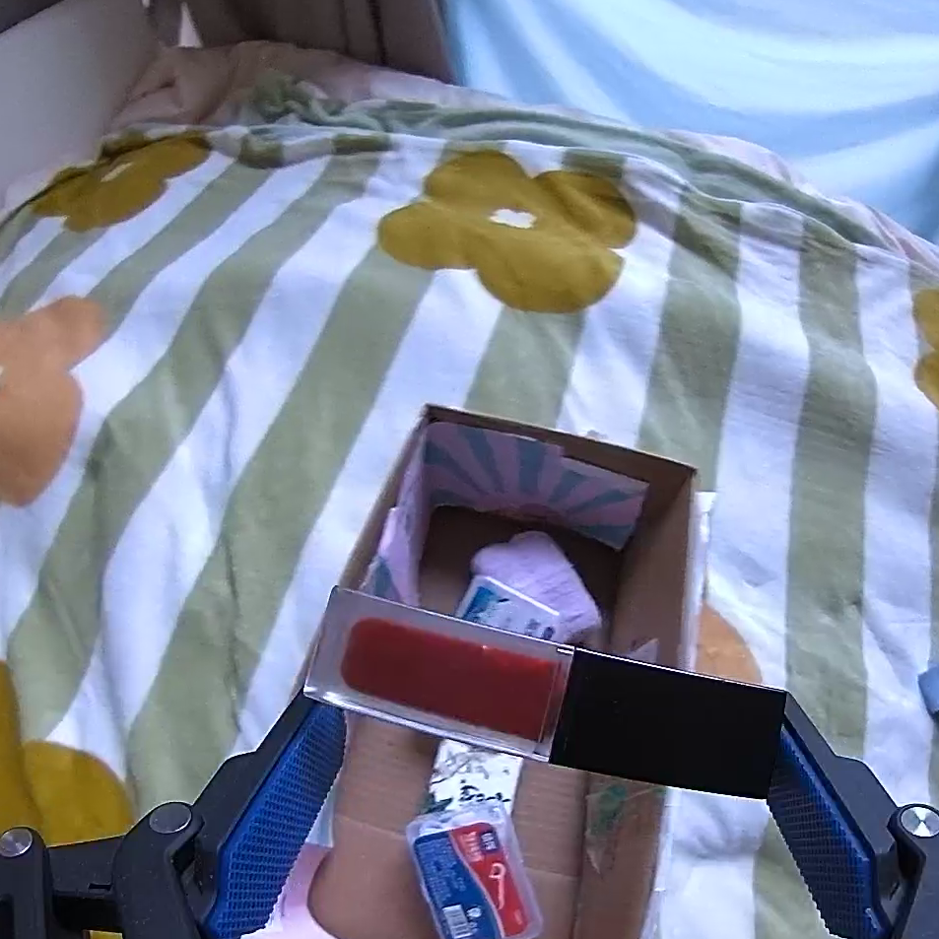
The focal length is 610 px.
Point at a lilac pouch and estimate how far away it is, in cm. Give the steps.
Pixel: (536, 570)
Edge pixels: (497, 543), (600, 623)
Size in pixels = sqrt((600 - 497)**2 + (623 - 543)**2) = 130 px
Physical size ~ 8.1 cm
Depth = focal length * physical size / size in pixels = 610 * 8.1 / 130 = 38.0 cm
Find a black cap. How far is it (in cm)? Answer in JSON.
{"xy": [671, 723], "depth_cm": 9.8}
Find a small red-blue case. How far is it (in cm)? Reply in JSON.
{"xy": [474, 881], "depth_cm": 26.6}
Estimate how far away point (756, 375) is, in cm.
49.1
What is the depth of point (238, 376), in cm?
43.7
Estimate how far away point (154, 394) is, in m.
0.409
